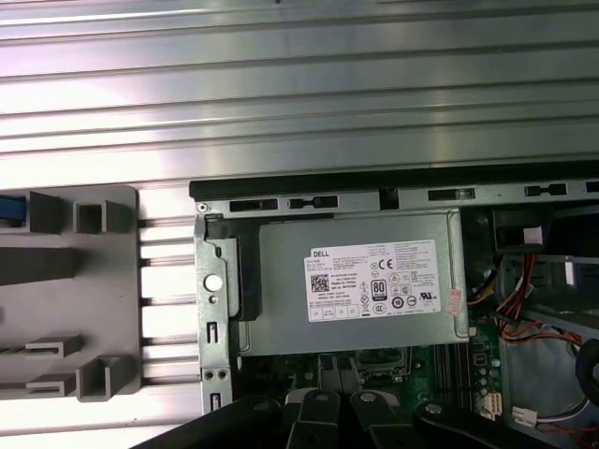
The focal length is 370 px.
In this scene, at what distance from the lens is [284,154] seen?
379mm

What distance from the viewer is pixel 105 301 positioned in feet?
1.204

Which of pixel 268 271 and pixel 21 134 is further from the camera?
pixel 21 134

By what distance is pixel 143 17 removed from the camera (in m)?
0.383

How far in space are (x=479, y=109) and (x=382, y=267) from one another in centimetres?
25.9

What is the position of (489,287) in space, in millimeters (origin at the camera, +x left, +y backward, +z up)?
(-157, -303, -48)

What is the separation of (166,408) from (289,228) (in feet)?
0.880

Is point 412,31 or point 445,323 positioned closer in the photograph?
point 445,323

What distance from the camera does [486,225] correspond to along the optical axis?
1.196ft

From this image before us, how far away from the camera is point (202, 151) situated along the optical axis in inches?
14.91

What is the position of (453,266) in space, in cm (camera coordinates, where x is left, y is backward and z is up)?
(-9.0, -21.6, -2.2)

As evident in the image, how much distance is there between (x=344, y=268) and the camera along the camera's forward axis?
0.216 metres

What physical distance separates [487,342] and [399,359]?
88 mm

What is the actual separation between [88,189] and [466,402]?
0.427m

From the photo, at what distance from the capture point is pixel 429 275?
21.6 cm

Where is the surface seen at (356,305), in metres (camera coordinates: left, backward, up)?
(-0.033, -0.215, -0.044)

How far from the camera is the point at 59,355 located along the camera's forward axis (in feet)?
1.113

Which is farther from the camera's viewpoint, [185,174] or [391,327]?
[185,174]

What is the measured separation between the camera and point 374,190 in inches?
8.20

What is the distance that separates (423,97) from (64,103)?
373 mm

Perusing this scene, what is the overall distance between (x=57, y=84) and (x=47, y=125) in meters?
0.044
